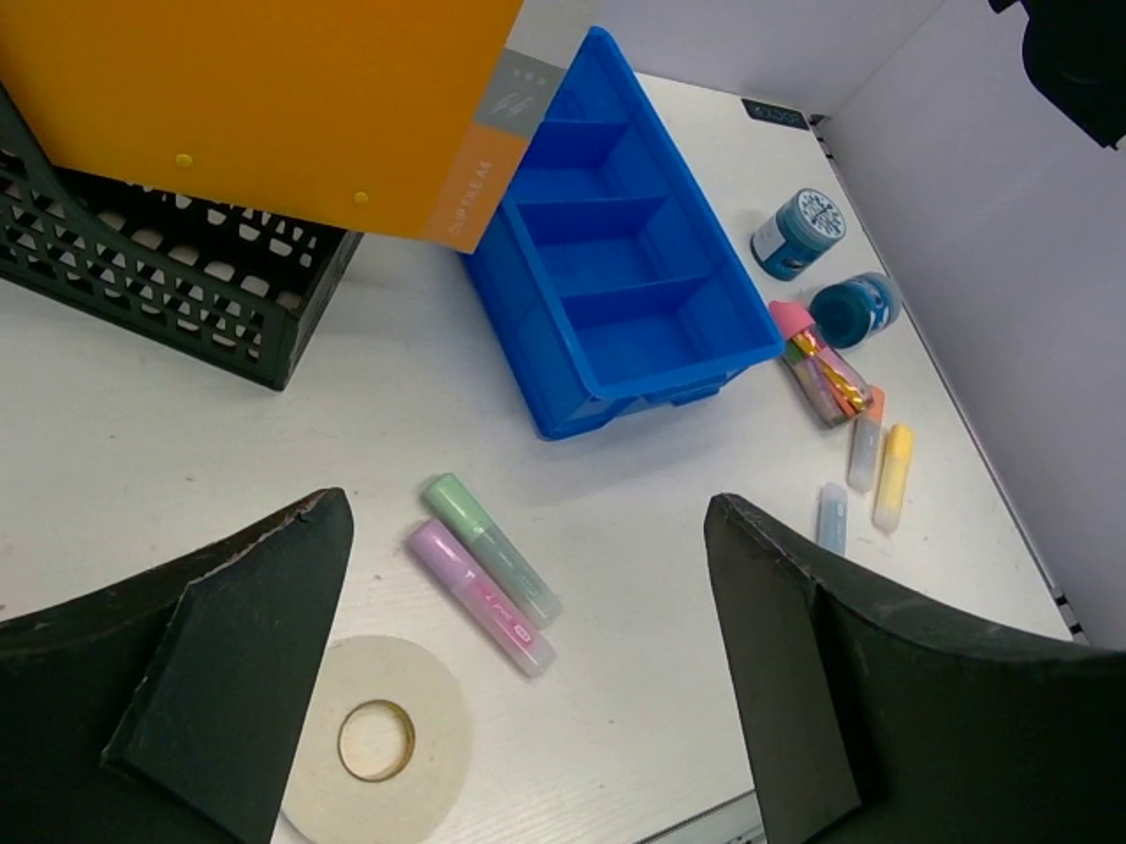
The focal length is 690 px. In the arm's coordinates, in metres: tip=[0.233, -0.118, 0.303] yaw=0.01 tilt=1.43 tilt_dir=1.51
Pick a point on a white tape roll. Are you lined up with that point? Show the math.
White tape roll: at (335, 807)
Going straight down, the gripper lands at: (308, 696)
Gap right in the image ≈ 0.021 m
Gap up in the image ≈ -0.053 m
Image right, in the arm's axes = (cos(yaw), sin(yaw)) = (cos(0.01), sin(0.01)) = (1.000, 0.010)
Image up, in the arm's axes = (-sin(yaw), cos(yaw)) = (-0.010, 1.000)
Move = gap right × image right + gap up × image up = 0.021 × (1.000, 0.010) + (-0.053) × (-0.010, 1.000) = (0.022, -0.053) m
Goal = tip + move = (0.233, -0.118) + (0.022, -0.053) = (0.255, -0.171) m
Distance to move = √(0.022² + (-0.053)²) = 0.057 m
Lined up (within 0.02 m)? 0.057 ≥ 0.02, so no
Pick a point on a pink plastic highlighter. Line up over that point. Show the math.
Pink plastic highlighter: at (451, 563)
Going straight down, the gripper lands at: (308, 696)
Gap right in the image ≈ 0.069 m
Gap up in the image ≈ 0.080 m
Image right, in the arm's axes = (cos(yaw), sin(yaw)) = (cos(0.01), sin(0.01)) = (1.000, 0.010)
Image up, in the arm's axes = (-sin(yaw), cos(yaw)) = (-0.010, 1.000)
Move = gap right × image right + gap up × image up = 0.069 × (1.000, 0.010) + 0.080 × (-0.010, 1.000) = (0.068, 0.081) m
Goal = tip + move = (0.233, -0.118) + (0.068, 0.081) = (0.301, -0.037) m
Distance to move = √(0.068² + 0.081²) = 0.106 m
Already lined up (within 0.02 m)? 0.106 ≥ 0.02, so no
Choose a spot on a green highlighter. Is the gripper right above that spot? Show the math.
Green highlighter: at (447, 496)
Going straight down, the gripper lands at: (308, 696)
Gap right in the image ≈ 0.062 m
Gap up in the image ≈ 0.122 m
Image right, in the arm's axes = (cos(yaw), sin(yaw)) = (cos(0.01), sin(0.01)) = (1.000, 0.010)
Image up, in the arm's axes = (-sin(yaw), cos(yaw)) = (-0.010, 1.000)
Move = gap right × image right + gap up × image up = 0.062 × (1.000, 0.010) + 0.122 × (-0.010, 1.000) = (0.061, 0.123) m
Goal = tip + move = (0.233, -0.118) + (0.061, 0.123) = (0.294, 0.005) m
Distance to move = √(0.061² + 0.123²) = 0.137 m
Lined up (within 0.02 m)? 0.137 ≥ 0.02, so no
